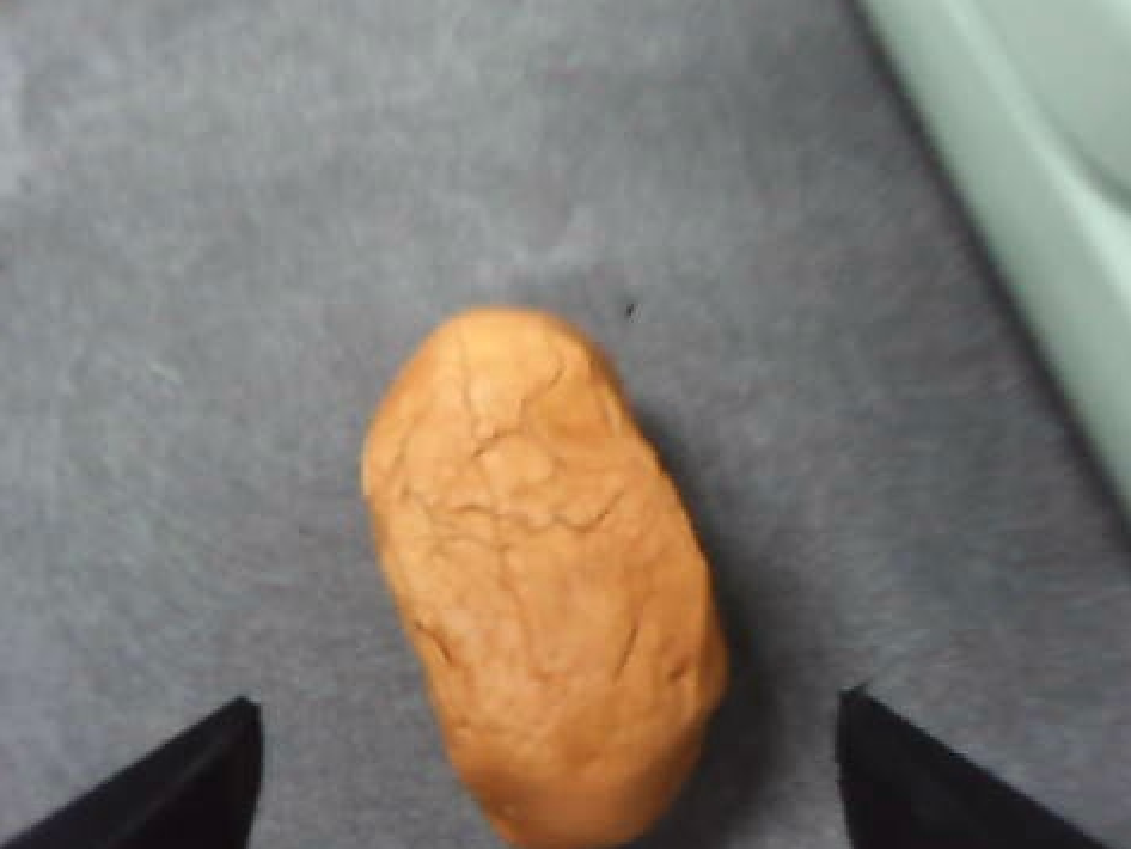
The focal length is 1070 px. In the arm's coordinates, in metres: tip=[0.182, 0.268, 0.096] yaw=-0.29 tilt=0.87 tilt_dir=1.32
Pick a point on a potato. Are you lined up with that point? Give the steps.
Potato: pixel (546, 572)
Spot straight below the gripper: (562, 794)
Offset right in the picture: about -0.003 m
Offset up in the picture: about 0.030 m
Picture right, in the arm's axes = (cos(yaw), sin(yaw)) = (cos(-0.29), sin(-0.29)) = (0.958, -0.286)
Picture up, in the arm's axes = (-sin(yaw), cos(yaw)) = (0.286, 0.958)
Move = offset right * picture right + offset up * picture up = -0.003 * (0.958, -0.286) + 0.030 * (0.286, 0.958) = (0.006, 0.030) m
Goal = tip + move = (0.182, 0.268) + (0.006, 0.030) = (0.188, 0.298) m
Length of the move = sqrt(0.006^2 + 0.030^2) = 0.031 m
Lined up (within 0.02 m)? 0.031 >= 0.02, so no
